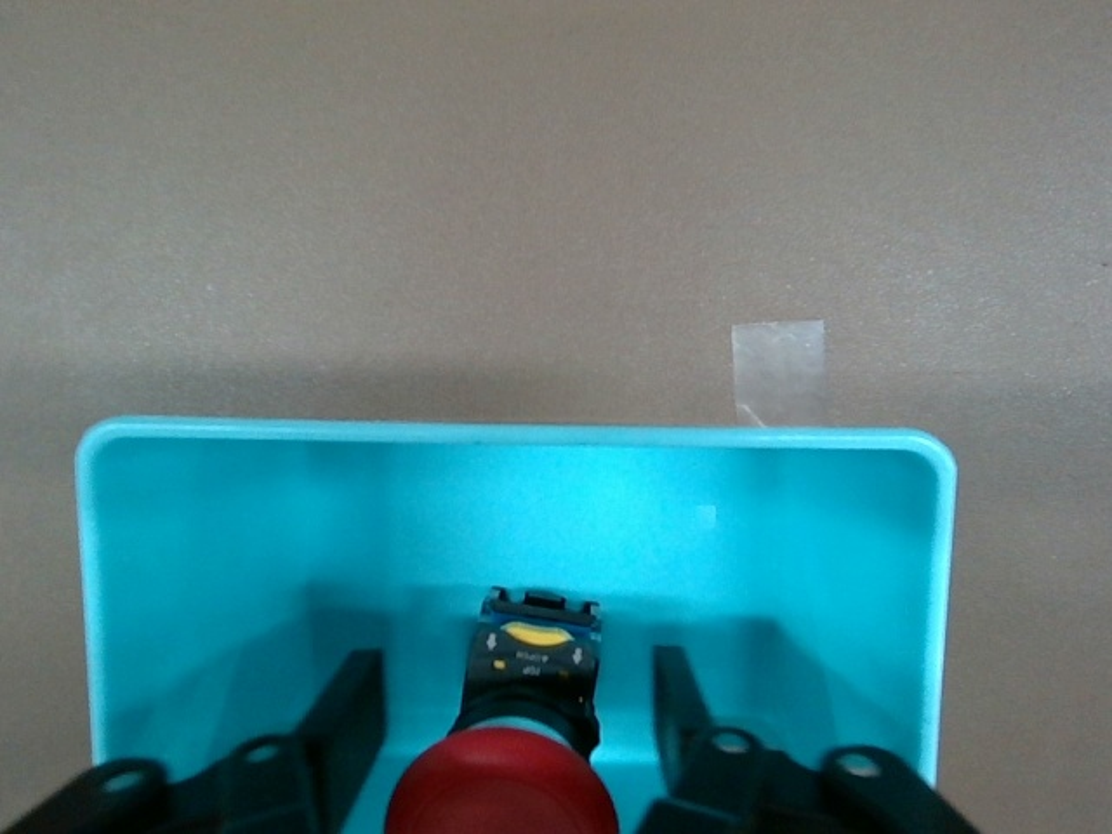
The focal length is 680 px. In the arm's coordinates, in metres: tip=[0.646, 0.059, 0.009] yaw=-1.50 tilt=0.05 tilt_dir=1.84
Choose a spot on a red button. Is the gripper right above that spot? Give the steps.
Red button: pixel (489, 781)
Spot straight below the gripper: (526, 646)
Offset right in the picture ≈ 0.002 m
Offset up in the picture ≈ 0.015 m, after correcting for the viewing angle (in raw pixels, the point is below the landing spot)
Picture right, in the arm's axes = (cos(yaw), sin(yaw)) = (cos(-1.50), sin(-1.50)) = (0.071, -0.997)
Picture up, in the arm's axes = (-sin(yaw), cos(yaw)) = (0.997, 0.071)
Move = offset right * picture right + offset up * picture up = 0.002 * (0.071, -0.997) + 0.015 * (0.997, 0.071) = (0.015, -0.001) m
Goal = tip + move = (0.646, 0.059) + (0.015, -0.001) = (0.661, 0.058) m
Distance to move = sqrt(0.015^2 + (-0.001)^2) = 0.015 m
Lined up (within 0.02 m)? 0.015 < 0.02, so yes
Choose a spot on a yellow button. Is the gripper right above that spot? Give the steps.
Yellow button: pixel (534, 635)
Spot straight below the gripper: (526, 646)
Offset right in the picture ≈ 0.005 m
Offset up in the picture ≈ 0.021 m
Picture right, in the arm's axes = (cos(yaw), sin(yaw)) = (cos(-1.50), sin(-1.50)) = (0.071, -0.997)
Picture up, in the arm's axes = (-sin(yaw), cos(yaw)) = (0.997, 0.071)
Move = offset right * picture right + offset up * picture up = 0.005 * (0.071, -0.997) + 0.021 * (0.997, 0.071) = (0.021, -0.003) m
Goal = tip + move = (0.646, 0.059) + (0.021, -0.003) = (0.667, 0.056) m
Distance to move = sqrt(0.021^2 + (-0.003)^2) = 0.021 m
Lined up (within 0.02 m)? 0.021 >= 0.02, so no
